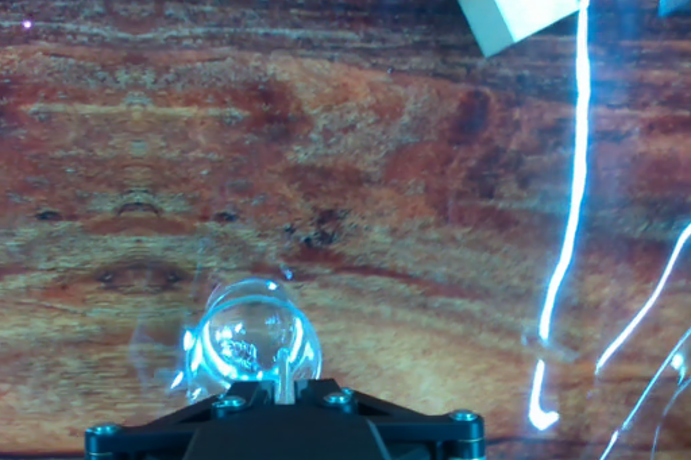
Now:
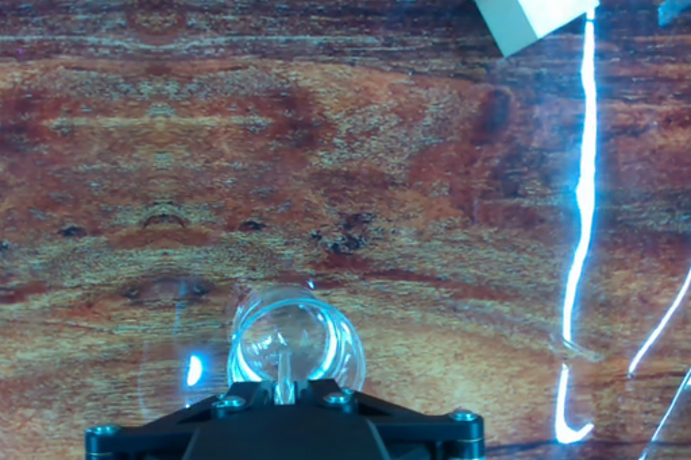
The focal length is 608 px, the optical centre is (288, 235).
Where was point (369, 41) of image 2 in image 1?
[349, 36]
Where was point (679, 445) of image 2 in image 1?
[639, 449]
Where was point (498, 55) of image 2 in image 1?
[479, 56]
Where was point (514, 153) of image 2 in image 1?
[492, 154]
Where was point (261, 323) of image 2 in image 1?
[230, 312]
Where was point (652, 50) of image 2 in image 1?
[638, 55]
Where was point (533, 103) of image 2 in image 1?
[513, 105]
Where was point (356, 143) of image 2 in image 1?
[333, 139]
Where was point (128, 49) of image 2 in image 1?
[106, 37]
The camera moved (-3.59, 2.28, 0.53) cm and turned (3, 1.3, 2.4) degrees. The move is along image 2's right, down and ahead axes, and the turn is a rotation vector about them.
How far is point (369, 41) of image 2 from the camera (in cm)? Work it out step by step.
In image 1: (349, 36)
Lens distortion: small
With the camera's turn undone = (349, 36) rotated by (-3, -1.3, -2.4) degrees = (327, 69)
Shift in x = 327 - 369 = -42 px
Pixels from centre = 327 - 288 = 39 px
Depth = (focal length × move right - pixels from centre × move ahead) / shift = (608 × (-3.59) - 39 × 0.53) / (-42) = (-2182.72 - 20.67) / (-42) = -2203.39 / (-42) = 52.5 cm
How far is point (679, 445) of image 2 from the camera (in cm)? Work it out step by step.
In image 1: (639, 449)
Lens distortion: small
With the camera's turn undone = (639, 449) rotated by (-3, -1.3, -2.4) degrees = (637, 468)
Shift in x = 637 - 679 = -42 px
Pixels from centre = 637 - 288 = 349 px
Depth = (focal length × move right - pixels from centre × move ahead) / shift = (608 × (-3.59) - 349 × 0.53) / (-42) = (-2182.72 - 184.97) / (-42) = -2367.69 / (-42) = 56.4 cm
